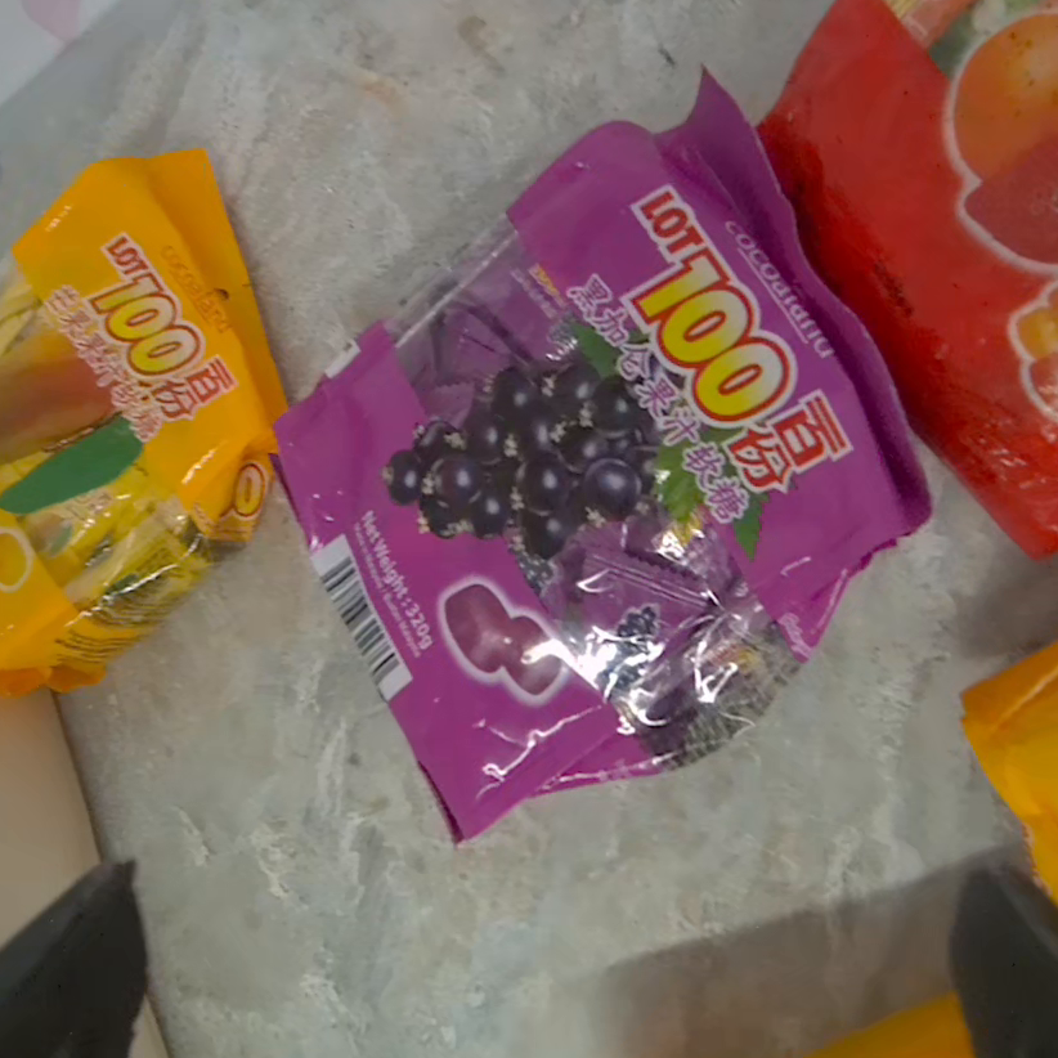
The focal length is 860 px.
Operator: To place a cup beside the yellow pack at [72, 439] on the side away from the purple grape-printed pack at [605, 476], should it go left or right of the yellow pack at [72, 439] in the image?
Robot: left
Operator: From the camera's spot, on which side of the yellow pack at [72, 439] should I tell someone to look for the purple grape-printed pack at [605, 476], right or left?
Robot: right
